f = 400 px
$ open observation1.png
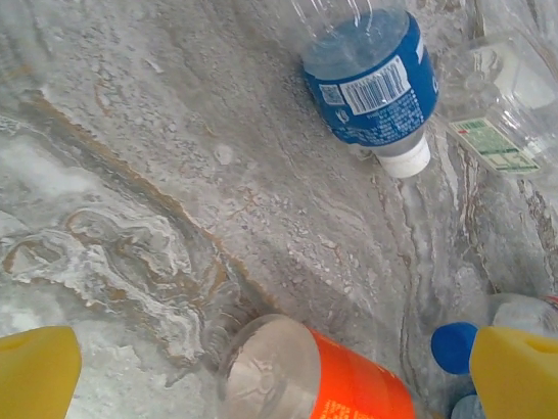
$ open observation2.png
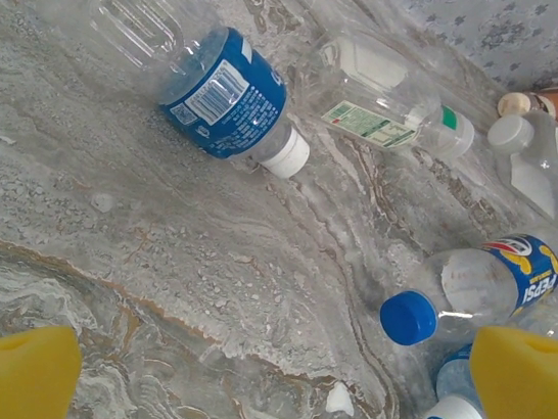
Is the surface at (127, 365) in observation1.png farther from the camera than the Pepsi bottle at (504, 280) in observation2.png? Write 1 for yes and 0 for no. 0
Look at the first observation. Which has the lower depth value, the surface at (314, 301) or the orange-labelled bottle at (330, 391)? the orange-labelled bottle at (330, 391)
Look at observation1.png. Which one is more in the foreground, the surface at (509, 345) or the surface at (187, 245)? the surface at (509, 345)
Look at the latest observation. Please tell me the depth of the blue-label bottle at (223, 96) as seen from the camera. 0.20 m
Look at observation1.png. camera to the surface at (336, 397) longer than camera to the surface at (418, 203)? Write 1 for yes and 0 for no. 0
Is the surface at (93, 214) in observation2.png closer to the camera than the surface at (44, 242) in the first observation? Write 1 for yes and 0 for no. 0
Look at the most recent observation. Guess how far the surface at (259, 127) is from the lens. 0.21 m
